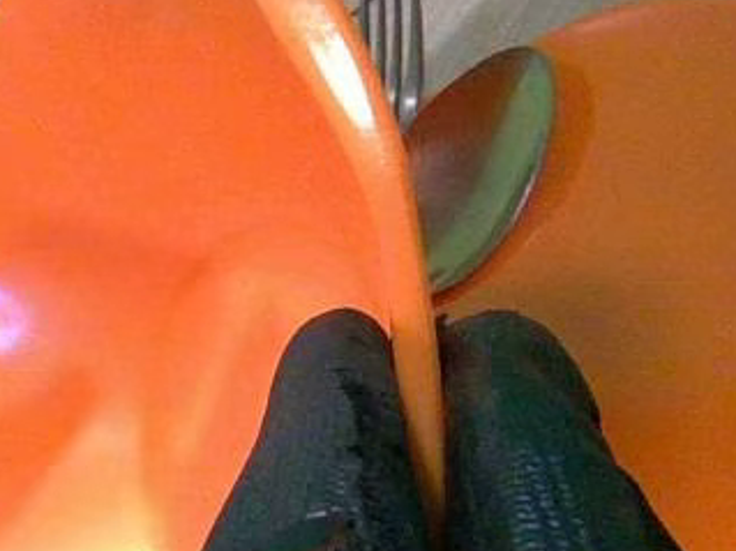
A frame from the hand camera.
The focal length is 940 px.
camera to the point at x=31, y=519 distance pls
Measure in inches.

8.5 in.

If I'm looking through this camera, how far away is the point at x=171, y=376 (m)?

0.205 m.

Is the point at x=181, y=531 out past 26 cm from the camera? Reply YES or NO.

NO.

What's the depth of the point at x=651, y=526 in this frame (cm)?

6.6 cm.

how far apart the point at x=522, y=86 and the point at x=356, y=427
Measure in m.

0.181 m.

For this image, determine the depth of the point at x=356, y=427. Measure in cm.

7.1 cm.

